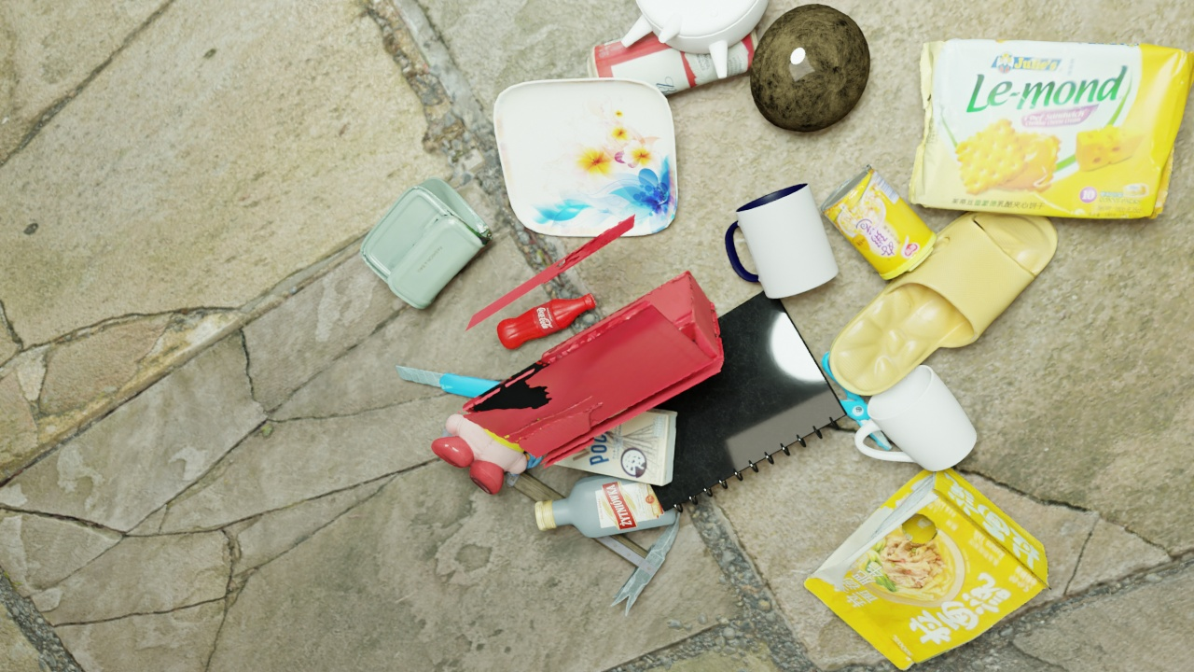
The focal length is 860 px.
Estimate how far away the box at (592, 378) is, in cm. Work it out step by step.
Edge pixels: (490, 437), (714, 310)
Physical size ~ 25.5 cm
Size in the image = sqrt((714 - 490)**2 + (437 - 310)**2) = 257 px
Distance from the camera = focal length * physical size / size in the image = 860 * 25.5 / 257 = 85.3 cm
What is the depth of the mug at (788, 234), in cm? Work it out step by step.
Edge pixels: (762, 196), (795, 295)
Physical size ~ 11.0 cm
Size in the image = sqrt((795 - 762)**2 + (295 - 196)**2) = 104 px
Distance from the camera = focal length * physical size / size in the image = 860 * 11.0 / 104 = 91.0 cm
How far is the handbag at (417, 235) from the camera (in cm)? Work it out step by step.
Edge pixels: (464, 199), (386, 283)
Physical size ~ 13.1 cm
Size in the image = sqrt((464 - 386)**2 + (283 - 199)**2) = 115 px
Distance from the camera = focal length * physical size / size in the image = 860 * 13.1 / 115 = 98.0 cm
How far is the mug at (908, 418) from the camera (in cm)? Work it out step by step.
Edge pixels: (859, 451), (950, 390)
Physical size ~ 11.8 cm
Size in the image = sqrt((950 - 859)**2 + (451 - 390)**2) = 110 px
Distance from the camera = focal length * physical size / size in the image = 860 * 11.8 / 110 = 92.3 cm
